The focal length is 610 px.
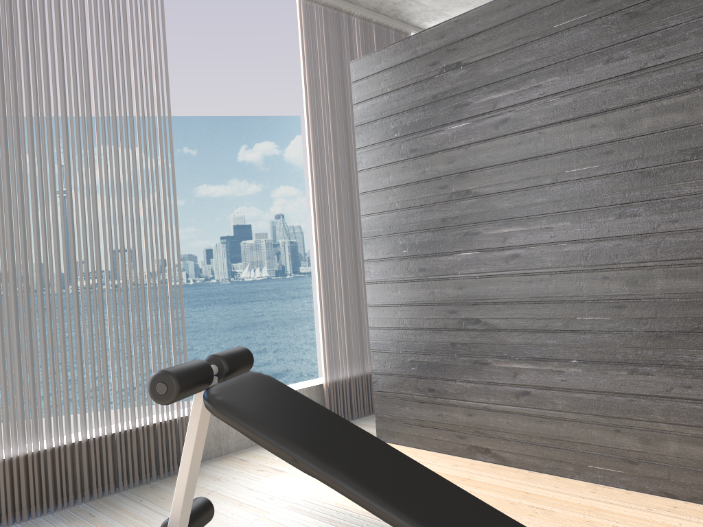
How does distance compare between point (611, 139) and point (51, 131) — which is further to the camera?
point (51, 131)

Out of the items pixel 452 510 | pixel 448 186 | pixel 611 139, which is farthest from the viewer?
pixel 448 186

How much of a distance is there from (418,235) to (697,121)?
4.45ft

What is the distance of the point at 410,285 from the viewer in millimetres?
3192

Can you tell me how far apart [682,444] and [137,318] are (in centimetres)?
241

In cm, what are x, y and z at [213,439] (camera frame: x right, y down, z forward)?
(-75, 95, 329)

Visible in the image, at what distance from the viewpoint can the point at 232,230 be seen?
3203 centimetres

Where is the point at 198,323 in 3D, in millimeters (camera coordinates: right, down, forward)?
(-7921, 3101, 31431)

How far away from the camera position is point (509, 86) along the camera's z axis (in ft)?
8.98

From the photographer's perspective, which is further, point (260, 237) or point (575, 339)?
point (260, 237)

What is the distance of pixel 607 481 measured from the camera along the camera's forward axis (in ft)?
8.17

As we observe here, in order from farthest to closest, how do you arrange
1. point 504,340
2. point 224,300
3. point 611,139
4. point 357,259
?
point 224,300 > point 357,259 > point 504,340 > point 611,139

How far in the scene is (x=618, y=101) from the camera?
2401 millimetres

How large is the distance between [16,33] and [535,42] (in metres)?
2.26

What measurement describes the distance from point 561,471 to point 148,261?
2153 millimetres

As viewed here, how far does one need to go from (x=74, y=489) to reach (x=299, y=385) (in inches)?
57.3

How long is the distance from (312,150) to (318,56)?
61 centimetres

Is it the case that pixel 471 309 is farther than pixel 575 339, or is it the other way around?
pixel 471 309

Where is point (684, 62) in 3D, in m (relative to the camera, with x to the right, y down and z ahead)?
(1.22, -0.74, 2.23)

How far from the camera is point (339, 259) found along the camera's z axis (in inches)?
155

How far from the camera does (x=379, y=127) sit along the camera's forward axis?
3.31m

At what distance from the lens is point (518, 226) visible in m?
2.73

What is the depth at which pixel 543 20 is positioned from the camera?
261 centimetres
